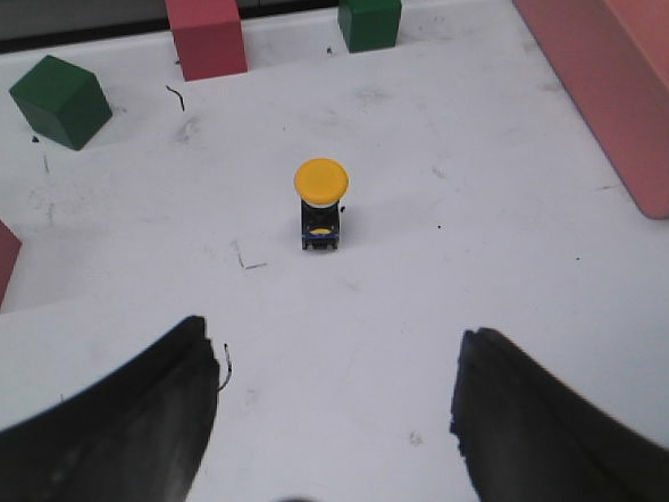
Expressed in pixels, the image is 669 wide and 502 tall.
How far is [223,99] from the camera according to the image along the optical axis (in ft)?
1.68

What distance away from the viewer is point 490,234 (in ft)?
1.48

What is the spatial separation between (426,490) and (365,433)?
0.05 m

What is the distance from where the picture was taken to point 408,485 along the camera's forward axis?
35.7 centimetres

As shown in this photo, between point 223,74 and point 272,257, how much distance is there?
0.657 feet

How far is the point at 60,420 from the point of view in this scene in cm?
7.6

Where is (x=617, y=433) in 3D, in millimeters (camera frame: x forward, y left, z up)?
(76, -39, -25)

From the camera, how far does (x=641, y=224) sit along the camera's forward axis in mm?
462

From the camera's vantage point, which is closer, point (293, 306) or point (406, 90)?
point (293, 306)

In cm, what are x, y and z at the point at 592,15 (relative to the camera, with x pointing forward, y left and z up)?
(46.3, -21.8, 19.9)

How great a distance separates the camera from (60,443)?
7.0 cm

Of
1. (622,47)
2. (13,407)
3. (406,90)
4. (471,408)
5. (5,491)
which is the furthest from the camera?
(406,90)

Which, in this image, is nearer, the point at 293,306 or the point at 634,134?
the point at 293,306

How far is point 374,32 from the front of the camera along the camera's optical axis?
0.53m

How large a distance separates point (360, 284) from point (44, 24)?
38.3cm

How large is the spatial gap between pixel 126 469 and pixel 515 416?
2.34 inches

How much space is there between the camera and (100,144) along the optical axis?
0.48m

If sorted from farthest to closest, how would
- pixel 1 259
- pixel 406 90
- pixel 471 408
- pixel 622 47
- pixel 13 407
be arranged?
pixel 406 90 → pixel 622 47 → pixel 1 259 → pixel 13 407 → pixel 471 408

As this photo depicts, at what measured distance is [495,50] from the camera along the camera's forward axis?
55.6 centimetres

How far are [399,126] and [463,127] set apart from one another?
0.196 feet

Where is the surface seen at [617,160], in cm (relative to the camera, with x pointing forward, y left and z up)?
(47.9, -24.5, 7.8)

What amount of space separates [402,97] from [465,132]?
0.07 metres

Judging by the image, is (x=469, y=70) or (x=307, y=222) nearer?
(x=307, y=222)
